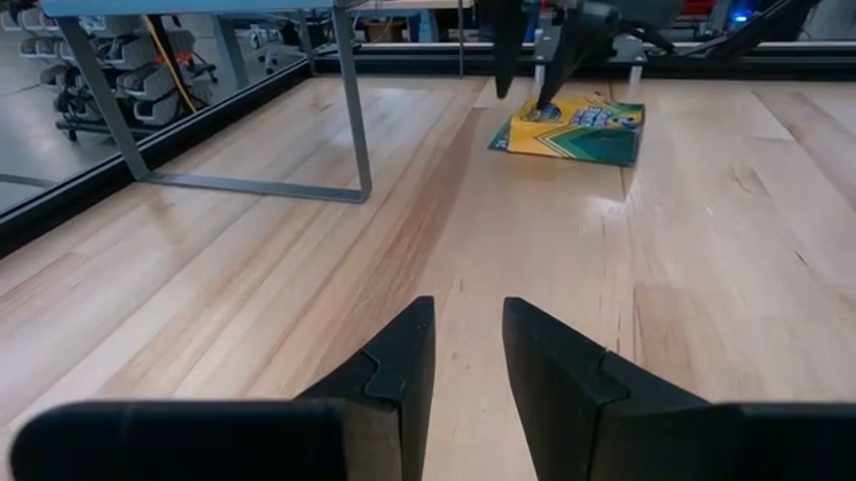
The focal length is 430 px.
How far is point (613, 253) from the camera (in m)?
0.247
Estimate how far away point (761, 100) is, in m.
0.420
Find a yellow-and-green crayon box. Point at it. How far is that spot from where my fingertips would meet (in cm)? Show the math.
Where the fingertips would meet: at (471, 320), depth ≈ 11.0 cm
Yellow-and-green crayon box: at (586, 128), depth ≈ 33.5 cm
Forward = object depth − fingertip depth = 33.5 − 11.0 = 22.5 cm
Right of the fingertips ≈ 11.0 cm
Down from the fingertips ≈ -10.9 cm
Distance = √(forward² + right² + down²) = √(22.5² + 11.0² + (-10.9)²) = 27.3 cm
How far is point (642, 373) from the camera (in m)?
0.066
